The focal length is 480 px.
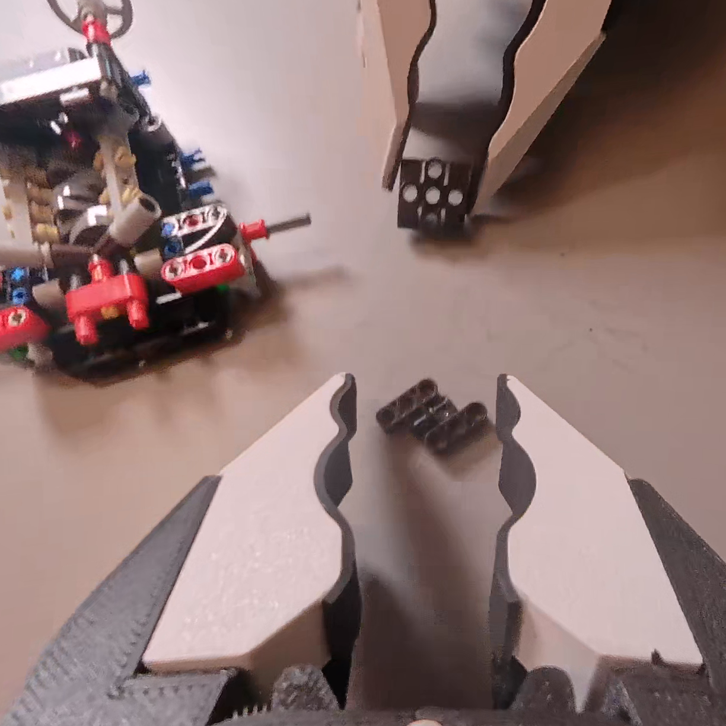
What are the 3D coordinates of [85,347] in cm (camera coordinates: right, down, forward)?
(-9.0, -0.3, 17.7)

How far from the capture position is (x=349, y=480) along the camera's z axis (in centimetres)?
10.9

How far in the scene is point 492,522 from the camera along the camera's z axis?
14.4 cm

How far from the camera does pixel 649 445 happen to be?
0.14 metres

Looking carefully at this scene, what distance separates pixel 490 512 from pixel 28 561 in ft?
0.49

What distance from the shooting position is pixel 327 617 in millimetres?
66

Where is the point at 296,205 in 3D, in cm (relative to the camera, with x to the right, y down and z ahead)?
(-2.2, -5.9, 20.0)

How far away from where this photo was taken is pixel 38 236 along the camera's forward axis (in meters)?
0.17

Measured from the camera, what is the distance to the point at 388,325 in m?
0.17

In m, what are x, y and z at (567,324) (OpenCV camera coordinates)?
(0.075, -0.013, 0.165)

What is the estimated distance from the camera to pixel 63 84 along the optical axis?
0.540 ft

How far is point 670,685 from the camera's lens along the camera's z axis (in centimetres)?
5.0

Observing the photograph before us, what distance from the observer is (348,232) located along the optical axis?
192 millimetres
